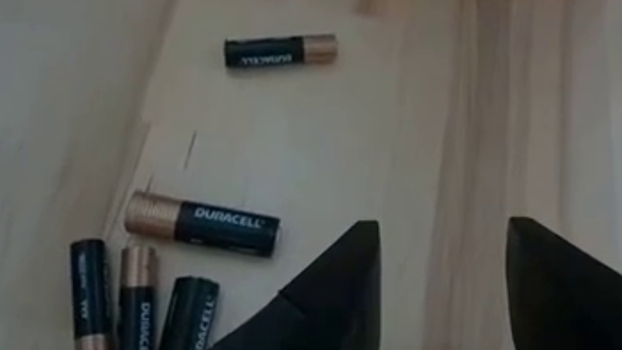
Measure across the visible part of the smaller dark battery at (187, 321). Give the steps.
True span ≈ 1.4 cm
Endpoints: (165, 317), (210, 326)
Apparent span = √((210 − 165)² + (326 − 317)²) = 46 px
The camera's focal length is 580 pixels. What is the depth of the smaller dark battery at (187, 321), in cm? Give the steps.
Distance = focal length × true span / apparent span = 580 × 1.4 / 46 = 17.7 cm
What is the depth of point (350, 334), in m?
0.070
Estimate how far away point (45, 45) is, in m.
0.212
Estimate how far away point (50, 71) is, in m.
0.209
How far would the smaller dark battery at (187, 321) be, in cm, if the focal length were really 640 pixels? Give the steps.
Distance = focal length × true span / apparent span = 640 × 1.4 / 46 = 19.5 cm
